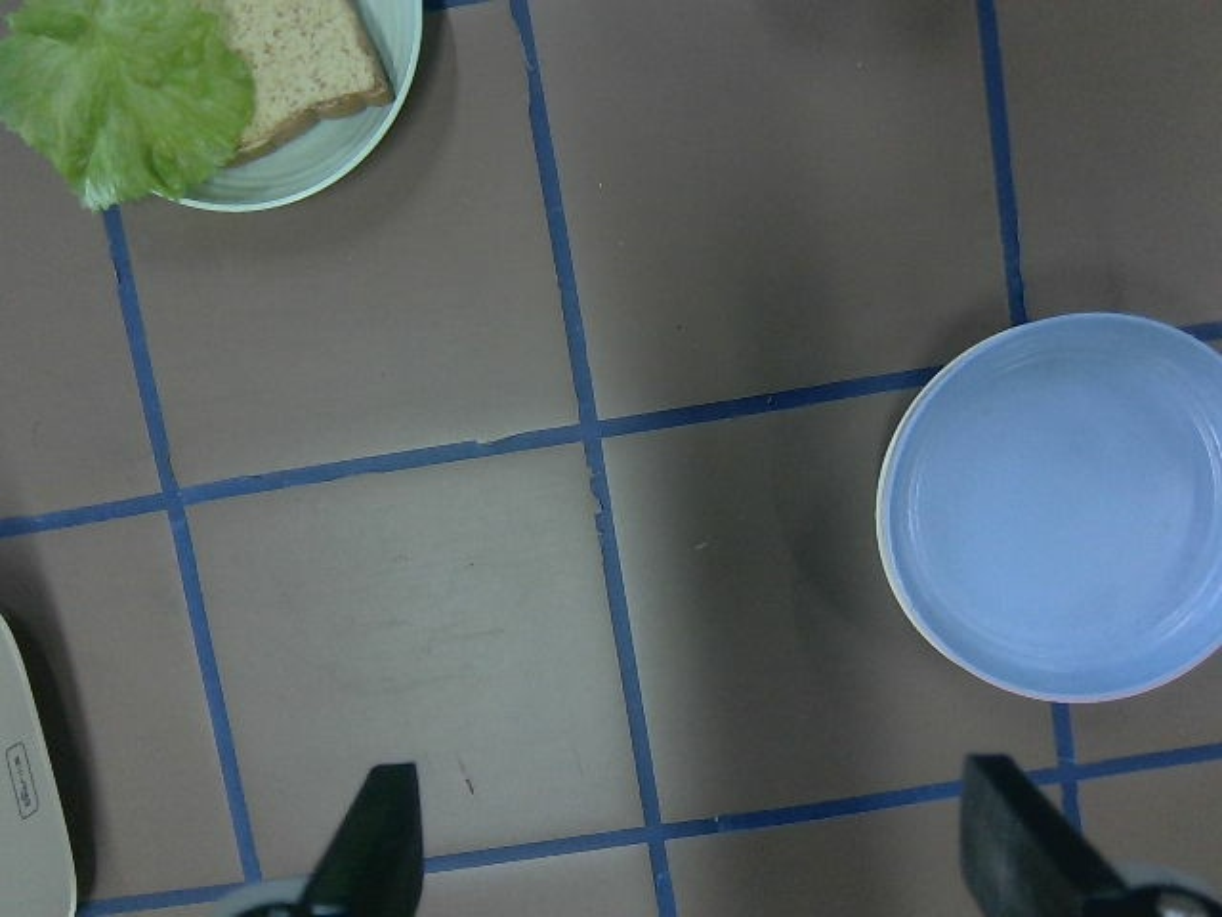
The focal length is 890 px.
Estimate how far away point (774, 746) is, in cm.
51.5
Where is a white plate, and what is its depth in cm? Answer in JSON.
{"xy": [333, 148], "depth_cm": 47.7}
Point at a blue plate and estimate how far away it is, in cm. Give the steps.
Location: (1051, 486)
Edges: (1049, 319), (1049, 698)
Apparent size = 698 - 319 = 379 px
Physical size ~ 20.2 cm
Depth = focal length * physical size / apparent size = 890 * 20.2 / 379 = 47.4 cm
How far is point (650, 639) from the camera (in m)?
0.510
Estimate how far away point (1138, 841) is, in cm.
51.6
